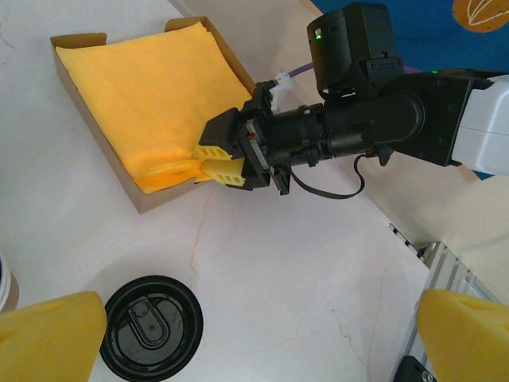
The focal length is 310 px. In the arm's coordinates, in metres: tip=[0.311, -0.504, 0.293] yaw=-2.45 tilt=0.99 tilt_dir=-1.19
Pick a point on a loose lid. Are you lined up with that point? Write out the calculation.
Loose lid: at (151, 326)
Spot straight below the gripper: (153, 336)
Error right in the image ≈ -0.003 m
Error up in the image ≈ 0.009 m
Image right, in the arm's axes = (cos(yaw), sin(yaw)) = (cos(-2.45), sin(-2.45)) = (-0.770, -0.638)
Image up, in the arm's axes = (-sin(yaw), cos(yaw)) = (0.638, -0.770)
Move = error right × image right + error up × image up = -0.003 × (-0.770, -0.638) + 0.009 × (0.638, -0.770) = (0.008, -0.005) m
Target = tip + move = (0.311, -0.504) + (0.008, -0.005) = (0.319, -0.509) m
Distance to move = √(0.008² + (-0.005)²) = 0.009 m
Lined up (within 0.02 m)? 0.009 < 0.02, so yes
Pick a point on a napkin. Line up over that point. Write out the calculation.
Napkin: at (143, 95)
Spot straight below the gripper: (153, 336)
Error right in the image ≈ -0.049 m
Error up in the image ≈ 0.260 m
Image right, in the arm's axes = (cos(yaw), sin(yaw)) = (cos(-2.45), sin(-2.45)) = (-0.770, -0.638)
Image up, in the arm's axes = (-sin(yaw), cos(yaw)) = (0.638, -0.770)
Move = error right × image right + error up × image up = -0.049 × (-0.770, -0.638) + 0.260 × (0.638, -0.770) = (0.204, -0.169) m
Target = tip + move = (0.311, -0.504) + (0.204, -0.169) = (0.515, -0.673) m
Distance to move = √(0.204² + (-0.169)²) = 0.265 m
Lined up already (within 0.02 m)? 0.265 ≥ 0.02, so no
